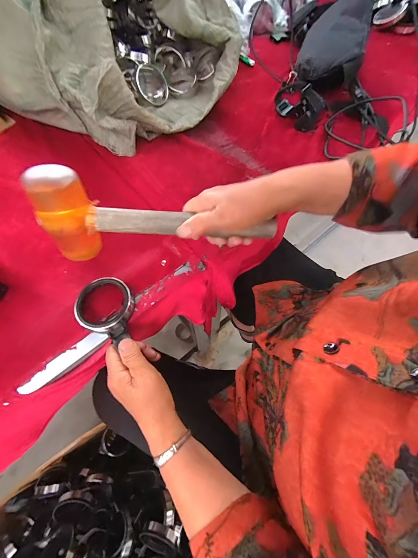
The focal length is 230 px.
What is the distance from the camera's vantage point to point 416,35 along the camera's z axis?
2.075 ft

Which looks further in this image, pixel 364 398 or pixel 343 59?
pixel 343 59

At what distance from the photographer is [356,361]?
0.188 m

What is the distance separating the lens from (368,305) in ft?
0.650

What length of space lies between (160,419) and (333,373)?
183mm

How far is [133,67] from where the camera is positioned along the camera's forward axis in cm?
48.9

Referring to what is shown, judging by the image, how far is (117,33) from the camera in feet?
1.852

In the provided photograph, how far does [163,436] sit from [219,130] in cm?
51.9

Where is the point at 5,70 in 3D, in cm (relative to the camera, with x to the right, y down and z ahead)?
(-37.4, -38.3, 42.8)

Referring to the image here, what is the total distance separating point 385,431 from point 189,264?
0.876 ft

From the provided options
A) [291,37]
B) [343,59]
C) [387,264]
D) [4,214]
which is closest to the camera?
[387,264]

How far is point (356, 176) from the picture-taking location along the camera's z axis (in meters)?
0.246

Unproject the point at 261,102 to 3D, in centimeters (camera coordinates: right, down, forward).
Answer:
(11.6, -39.2, 51.7)

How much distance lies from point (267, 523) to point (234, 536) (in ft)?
0.132

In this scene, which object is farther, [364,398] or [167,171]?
[167,171]

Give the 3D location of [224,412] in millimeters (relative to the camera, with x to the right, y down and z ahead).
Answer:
(24, 201, 353)

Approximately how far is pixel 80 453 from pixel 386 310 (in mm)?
734

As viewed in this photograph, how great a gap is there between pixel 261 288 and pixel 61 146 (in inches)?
18.95

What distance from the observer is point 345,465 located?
0.166 metres

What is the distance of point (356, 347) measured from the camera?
0.196 metres

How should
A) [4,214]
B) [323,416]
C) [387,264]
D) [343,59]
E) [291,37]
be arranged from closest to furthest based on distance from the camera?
[323,416] → [387,264] → [4,214] → [343,59] → [291,37]

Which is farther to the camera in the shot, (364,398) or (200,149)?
(200,149)

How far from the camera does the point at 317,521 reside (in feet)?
0.490
